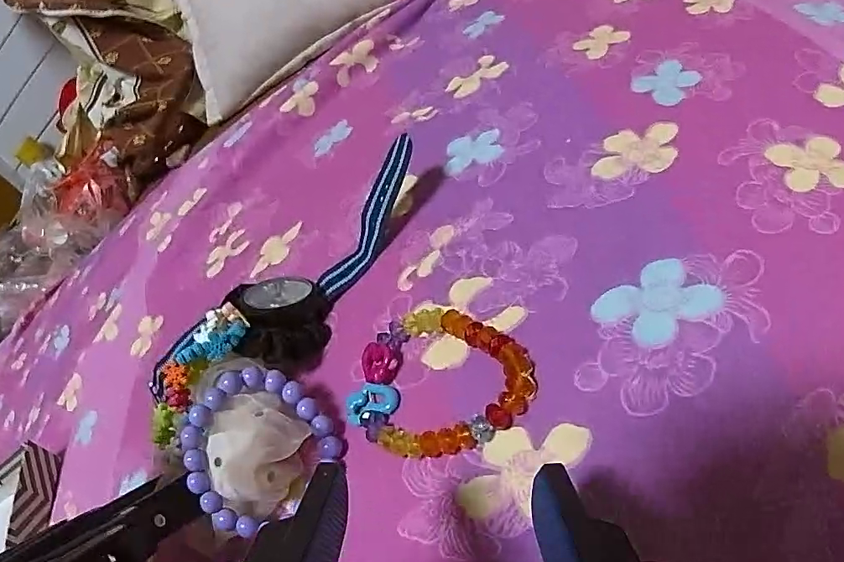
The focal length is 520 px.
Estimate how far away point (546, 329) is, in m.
0.186
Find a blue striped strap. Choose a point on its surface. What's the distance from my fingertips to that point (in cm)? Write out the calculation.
Where the fingertips would meet: pixel (435, 489), depth ≈ 12.9 cm
Blue striped strap: pixel (349, 269), depth ≈ 26.2 cm
Ahead = object depth - fingertip depth = 26.2 - 12.9 = 13.3 cm
Right of the fingertips ≈ -4.3 cm
Down from the fingertips ≈ -7.7 cm
Distance = √(ahead² + right² + down²) = √(13.3² + (-4.3)² + (-7.7)²) = 16.0 cm
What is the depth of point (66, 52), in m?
0.802
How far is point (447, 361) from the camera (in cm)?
20.2
